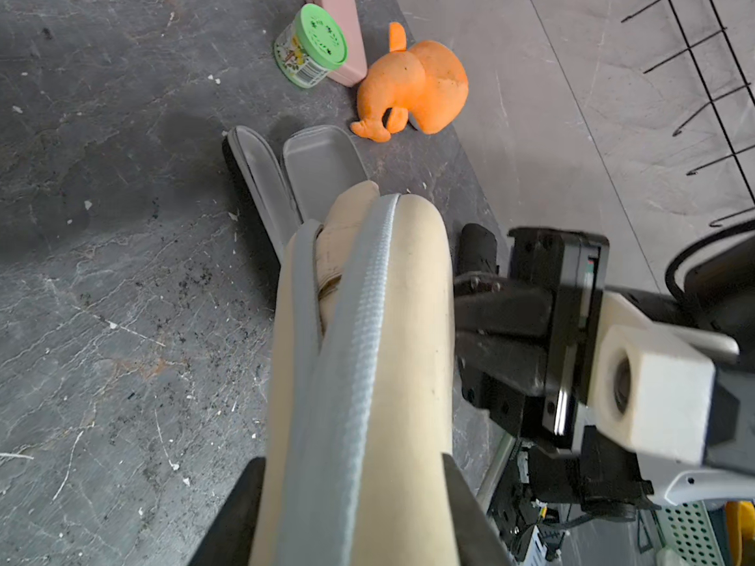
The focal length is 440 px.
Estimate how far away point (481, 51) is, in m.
0.773
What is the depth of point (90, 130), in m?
0.311
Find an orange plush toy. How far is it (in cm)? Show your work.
Location: (418, 81)
Opposite edges: (392, 133), (437, 43)
Size in the image = sqrt((437 - 392)**2 + (133 - 43)**2) = 101 px
True size ~ 14.0 cm
Distance from the camera = focal length * true size / size in the image = 440 * 14.0 / 101 = 61.0 cm
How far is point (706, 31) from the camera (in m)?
0.597
